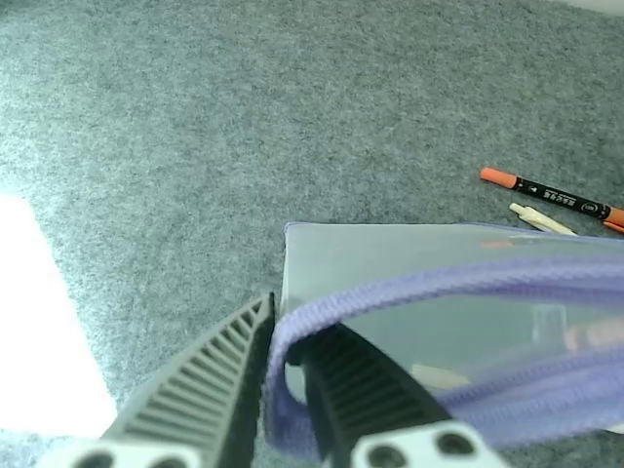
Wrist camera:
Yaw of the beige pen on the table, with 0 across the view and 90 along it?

33 degrees

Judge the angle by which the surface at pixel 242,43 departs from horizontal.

0 degrees

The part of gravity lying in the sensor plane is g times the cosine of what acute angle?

67 degrees

